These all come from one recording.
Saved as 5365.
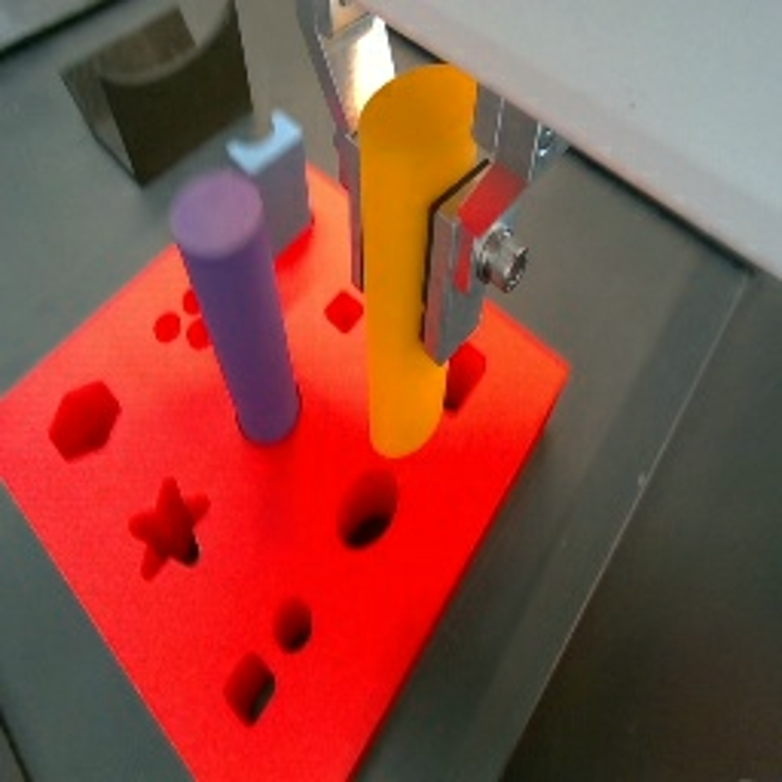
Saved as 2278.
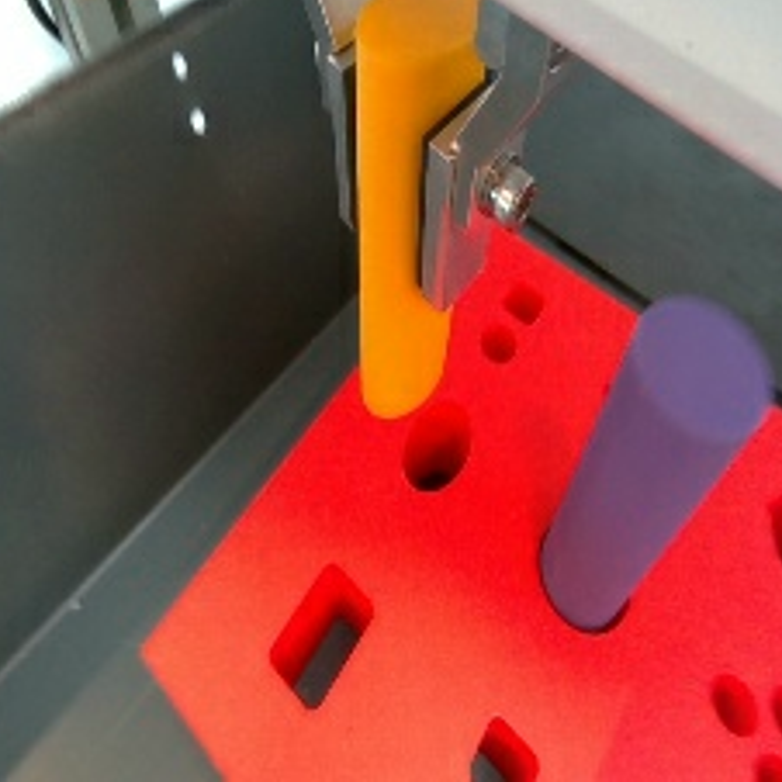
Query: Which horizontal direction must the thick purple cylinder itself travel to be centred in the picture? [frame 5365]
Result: Right
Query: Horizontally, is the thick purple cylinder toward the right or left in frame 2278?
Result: Right
